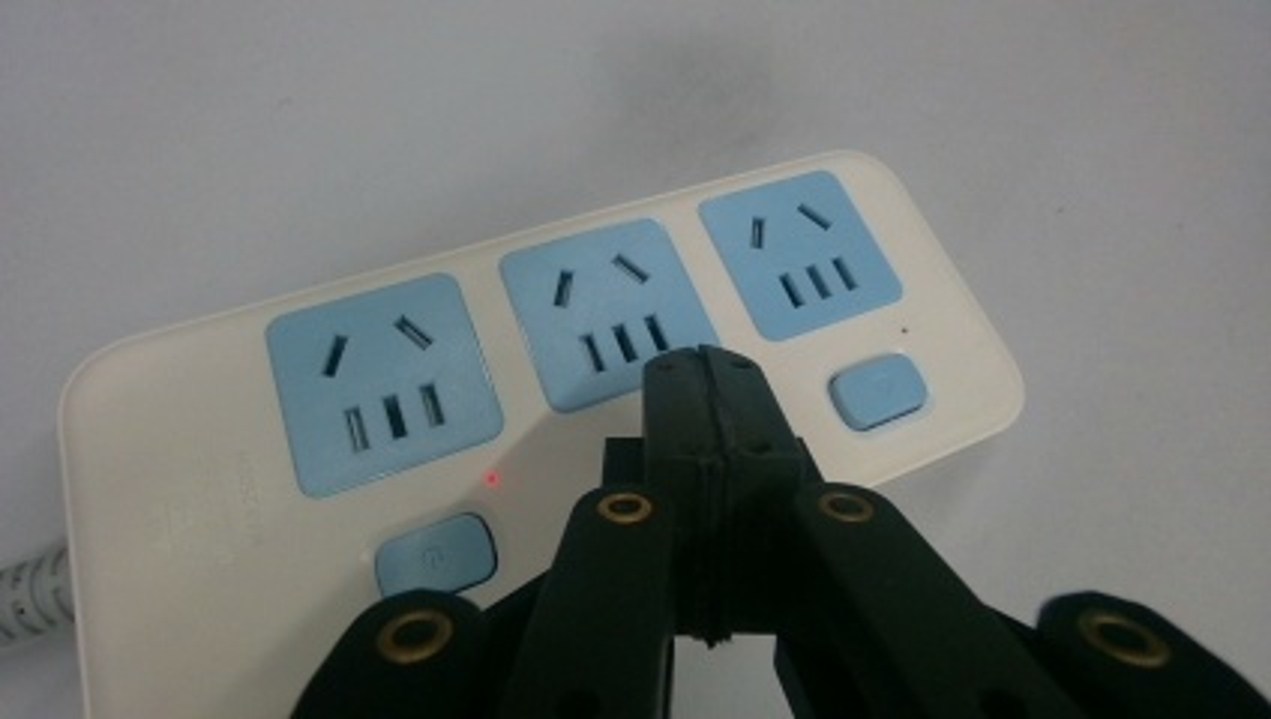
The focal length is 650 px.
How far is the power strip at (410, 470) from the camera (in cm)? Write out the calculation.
Physical size ≈ 16.4 cm
Edge pixels: (73, 563), (980, 313)
Size in the image = √((980 - 73)² + (563 - 313)²) = 941 px
Distance from the camera = focal length × physical size / size in the image = 650 × 16.4 / 941 = 11.3 cm
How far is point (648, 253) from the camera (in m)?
0.128
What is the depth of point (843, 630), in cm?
5.9
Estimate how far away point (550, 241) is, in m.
0.127
